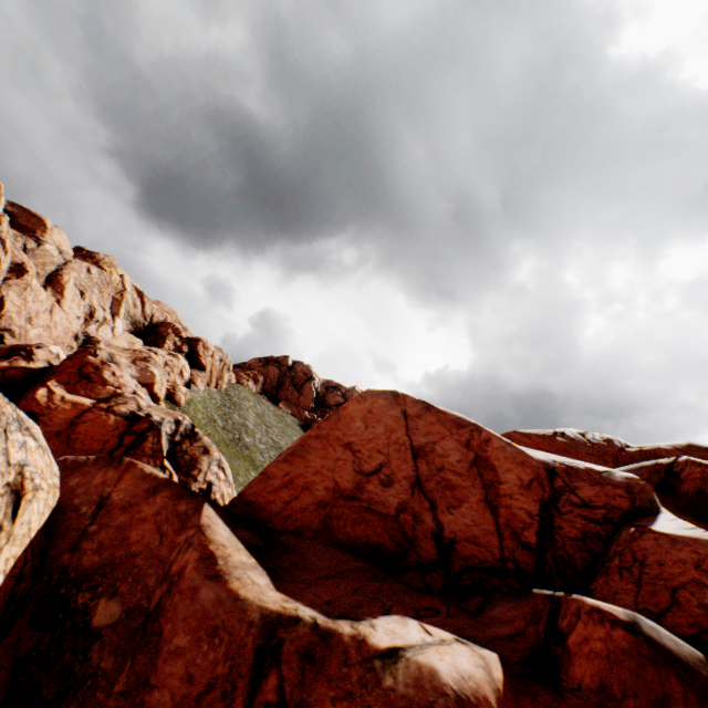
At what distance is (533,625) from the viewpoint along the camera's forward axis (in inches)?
406

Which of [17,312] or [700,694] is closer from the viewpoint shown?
[700,694]

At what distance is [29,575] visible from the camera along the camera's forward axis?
1022 cm

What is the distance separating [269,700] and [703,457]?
30.0 m

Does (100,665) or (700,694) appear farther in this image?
(100,665)

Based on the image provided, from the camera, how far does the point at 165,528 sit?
12.0m

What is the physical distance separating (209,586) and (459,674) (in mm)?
6371

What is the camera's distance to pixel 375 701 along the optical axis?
284 inches

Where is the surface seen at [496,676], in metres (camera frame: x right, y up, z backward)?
(3.51, -7.97, -8.75)

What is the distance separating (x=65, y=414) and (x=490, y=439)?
2095 centimetres

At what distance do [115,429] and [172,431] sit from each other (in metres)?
2.66

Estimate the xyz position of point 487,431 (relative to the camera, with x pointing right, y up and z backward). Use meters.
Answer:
(7.61, -4.45, -20.22)

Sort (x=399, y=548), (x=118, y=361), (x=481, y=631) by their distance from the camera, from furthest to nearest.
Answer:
(x=118, y=361) > (x=399, y=548) > (x=481, y=631)

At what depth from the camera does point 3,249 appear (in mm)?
18984

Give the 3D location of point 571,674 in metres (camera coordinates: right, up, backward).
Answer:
(5.56, -8.19, -9.05)

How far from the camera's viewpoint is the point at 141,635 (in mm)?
9227

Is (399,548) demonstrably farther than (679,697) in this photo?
Yes

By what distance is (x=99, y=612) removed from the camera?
10047mm

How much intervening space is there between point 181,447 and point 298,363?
58.1 meters

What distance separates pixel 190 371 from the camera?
46.4m

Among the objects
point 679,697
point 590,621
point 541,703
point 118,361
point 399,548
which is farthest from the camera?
point 118,361

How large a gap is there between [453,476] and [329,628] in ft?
39.6

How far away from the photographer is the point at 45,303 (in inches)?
905
